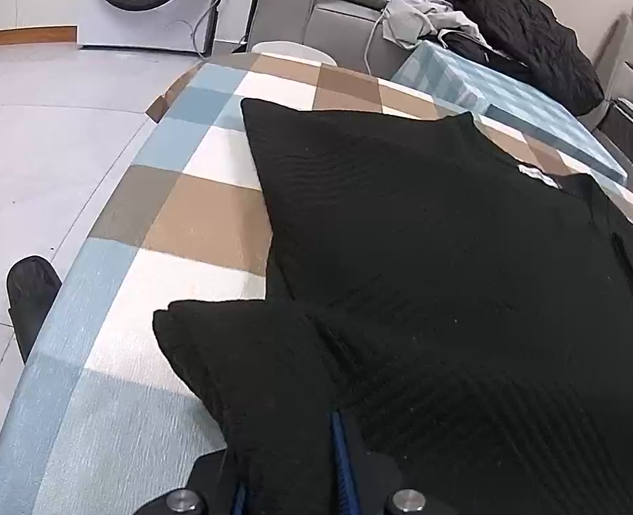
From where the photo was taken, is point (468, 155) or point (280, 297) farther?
point (468, 155)

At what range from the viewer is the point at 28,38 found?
5.890 ft

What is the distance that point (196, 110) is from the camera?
30.5 centimetres

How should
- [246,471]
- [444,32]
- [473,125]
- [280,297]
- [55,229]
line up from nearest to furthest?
[246,471] → [280,297] → [473,125] → [55,229] → [444,32]

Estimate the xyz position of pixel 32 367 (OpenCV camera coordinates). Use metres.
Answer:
(-0.110, 0.039, 0.130)

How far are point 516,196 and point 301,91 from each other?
0.217 metres

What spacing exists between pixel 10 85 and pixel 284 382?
204.6 centimetres

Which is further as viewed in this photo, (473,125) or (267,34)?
(267,34)

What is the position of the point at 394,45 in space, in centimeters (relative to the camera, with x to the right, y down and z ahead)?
(31.4, -85.7, 150.1)

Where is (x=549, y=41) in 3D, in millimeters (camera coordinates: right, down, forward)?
(1122, -1081, 1595)

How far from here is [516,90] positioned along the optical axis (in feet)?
3.940

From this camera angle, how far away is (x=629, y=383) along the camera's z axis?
0.671 ft

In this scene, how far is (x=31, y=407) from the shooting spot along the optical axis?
0.389ft

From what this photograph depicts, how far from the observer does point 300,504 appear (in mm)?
89

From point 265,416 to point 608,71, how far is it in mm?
3282

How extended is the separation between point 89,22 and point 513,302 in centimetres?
241.1

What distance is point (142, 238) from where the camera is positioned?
193mm

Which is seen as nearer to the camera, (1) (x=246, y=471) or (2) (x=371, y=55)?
(1) (x=246, y=471)

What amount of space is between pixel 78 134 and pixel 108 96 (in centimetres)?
32.9

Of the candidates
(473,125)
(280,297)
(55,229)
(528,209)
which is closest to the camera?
(280,297)

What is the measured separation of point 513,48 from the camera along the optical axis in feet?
5.031

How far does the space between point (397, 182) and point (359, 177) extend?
0.028 meters

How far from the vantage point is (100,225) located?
0.192m
